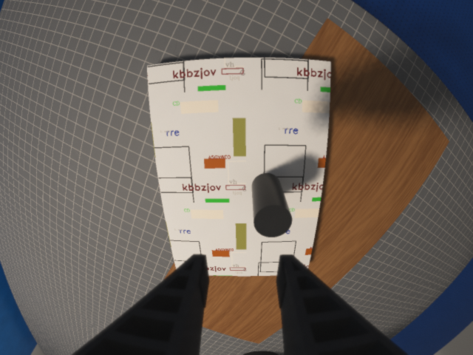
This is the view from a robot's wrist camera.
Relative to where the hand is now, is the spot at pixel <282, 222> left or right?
right

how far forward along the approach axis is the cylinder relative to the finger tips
7.1 centimetres

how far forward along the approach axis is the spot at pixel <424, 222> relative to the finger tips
14.9 centimetres

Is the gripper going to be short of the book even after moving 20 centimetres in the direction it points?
no

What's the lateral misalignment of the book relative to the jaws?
left 0.9 centimetres

